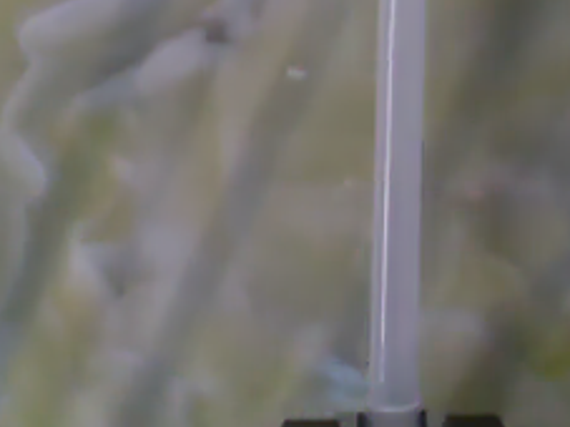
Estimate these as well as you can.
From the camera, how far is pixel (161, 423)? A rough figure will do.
31 cm

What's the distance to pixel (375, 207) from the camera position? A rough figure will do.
25 cm

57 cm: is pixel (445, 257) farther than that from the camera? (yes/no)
no

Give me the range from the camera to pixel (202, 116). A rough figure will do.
28 cm

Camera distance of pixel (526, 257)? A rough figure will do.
28 cm

